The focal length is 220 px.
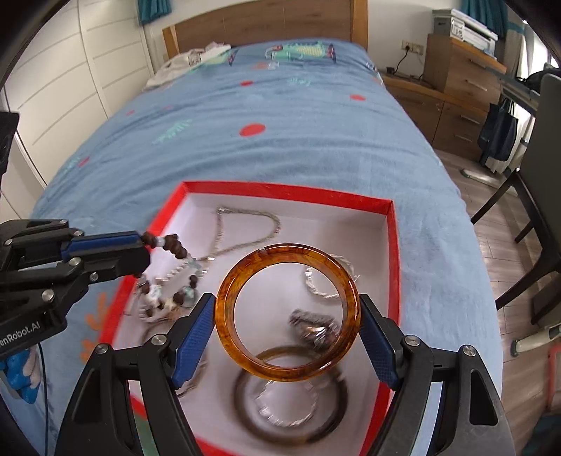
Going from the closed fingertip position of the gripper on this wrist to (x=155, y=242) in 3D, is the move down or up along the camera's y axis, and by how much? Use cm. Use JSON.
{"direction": "up", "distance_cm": 3.4}

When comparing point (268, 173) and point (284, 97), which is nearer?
point (268, 173)

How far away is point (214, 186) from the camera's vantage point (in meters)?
0.199

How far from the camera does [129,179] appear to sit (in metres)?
0.290

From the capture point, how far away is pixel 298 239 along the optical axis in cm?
19.1

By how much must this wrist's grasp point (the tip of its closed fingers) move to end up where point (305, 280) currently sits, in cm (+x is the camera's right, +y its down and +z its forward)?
(1.5, -0.4, 4.0)

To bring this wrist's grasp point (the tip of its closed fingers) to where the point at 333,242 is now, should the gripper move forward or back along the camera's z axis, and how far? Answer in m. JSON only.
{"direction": "forward", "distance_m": 0.055}

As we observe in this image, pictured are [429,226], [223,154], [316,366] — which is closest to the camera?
[316,366]

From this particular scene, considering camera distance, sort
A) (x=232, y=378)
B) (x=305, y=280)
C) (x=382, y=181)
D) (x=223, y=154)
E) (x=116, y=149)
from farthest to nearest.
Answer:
(x=116, y=149) → (x=223, y=154) → (x=382, y=181) → (x=305, y=280) → (x=232, y=378)

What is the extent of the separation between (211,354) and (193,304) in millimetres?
46

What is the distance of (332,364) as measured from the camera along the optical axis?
9.0 centimetres

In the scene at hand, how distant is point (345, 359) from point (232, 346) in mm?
80

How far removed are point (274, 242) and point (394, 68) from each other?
1.685 m

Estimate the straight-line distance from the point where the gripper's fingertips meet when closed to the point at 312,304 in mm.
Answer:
36

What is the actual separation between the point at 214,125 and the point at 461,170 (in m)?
1.454

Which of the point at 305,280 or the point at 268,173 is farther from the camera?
the point at 268,173

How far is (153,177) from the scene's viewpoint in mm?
281

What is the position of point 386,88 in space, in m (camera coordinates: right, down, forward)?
(0.601, -0.891, 0.949)

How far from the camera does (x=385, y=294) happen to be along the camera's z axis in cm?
13.7

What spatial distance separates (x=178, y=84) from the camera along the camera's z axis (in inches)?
30.71

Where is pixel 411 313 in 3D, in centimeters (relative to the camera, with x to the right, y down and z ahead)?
(9.8, 5.7, 14.1)

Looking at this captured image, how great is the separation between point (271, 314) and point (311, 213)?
0.096 m

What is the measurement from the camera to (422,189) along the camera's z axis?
8.87 inches

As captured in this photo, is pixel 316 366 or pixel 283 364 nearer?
pixel 316 366

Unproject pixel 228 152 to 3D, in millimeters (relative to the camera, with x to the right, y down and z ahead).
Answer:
(-85, -129, 294)

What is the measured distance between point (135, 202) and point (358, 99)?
0.521 meters

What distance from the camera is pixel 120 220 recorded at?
9.14 inches
